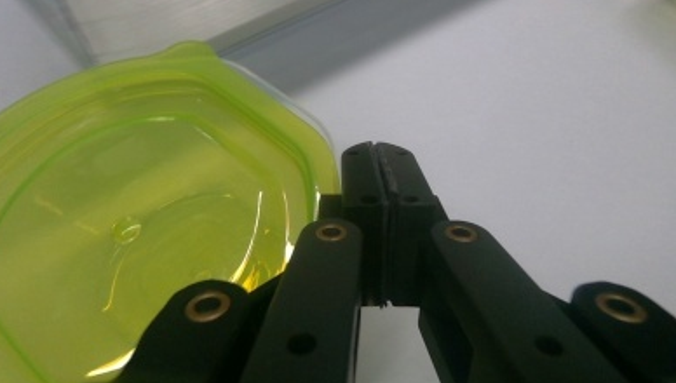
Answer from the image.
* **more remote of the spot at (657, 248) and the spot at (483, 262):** the spot at (657, 248)
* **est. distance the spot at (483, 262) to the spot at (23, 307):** 0.148 m
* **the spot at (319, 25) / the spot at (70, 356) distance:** 0.181 m
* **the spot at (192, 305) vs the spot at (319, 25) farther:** the spot at (319, 25)
